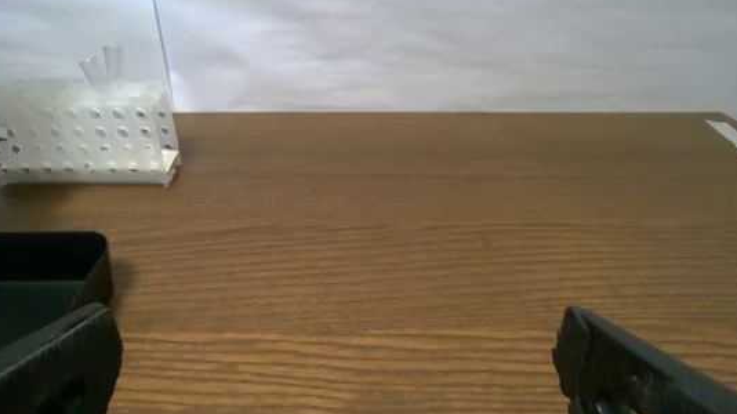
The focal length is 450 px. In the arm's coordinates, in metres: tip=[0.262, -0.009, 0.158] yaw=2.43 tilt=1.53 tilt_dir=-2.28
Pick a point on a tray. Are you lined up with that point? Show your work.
Tray: pixel (21, 267)
Spot straight below the gripper: below the image
Error right in the image ~ -0.244 m
Error up in the image ~ 0.191 m
Image right, in the arm's axes = (cos(yaw), sin(yaw)) = (cos(2.43), sin(2.43)) = (-0.757, 0.653)
Image up, in the arm's axes = (-sin(yaw), cos(yaw)) = (-0.653, -0.757)
Move = error right * image right + error up * image up = -0.244 * (-0.757, 0.653) + 0.191 * (-0.653, -0.757) = (0.060, -0.304) m
Goal = tip + move = (0.262, -0.009) + (0.060, -0.304) = (0.322, -0.313) m
Length of the move = sqrt(0.060**2 + (-0.304)**2) = 0.310 m
Lined up (within 0.02 m)? 0.310 >= 0.02, so no
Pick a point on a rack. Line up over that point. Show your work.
Rack: pixel (83, 146)
Spot straight below the gripper: below the image
Error right in the image ~ -0.260 m
Error up in the image ~ 0.337 m
Image right, in the arm's axes = (cos(yaw), sin(yaw)) = (cos(2.43), sin(2.43)) = (-0.757, 0.653)
Image up, in the arm's axes = (-sin(yaw), cos(yaw)) = (-0.653, -0.757)
Move = error right * image right + error up * image up = -0.260 * (-0.757, 0.653) + 0.337 * (-0.653, -0.757) = (-0.023, -0.425) m
Goal = tip + move = (0.262, -0.009) + (-0.023, -0.425) = (0.239, -0.434) m
Length of the move = sqrt((-0.023)**2 + (-0.425)**2) = 0.426 m
Already lined up (within 0.02 m)? 0.426 >= 0.02, so no
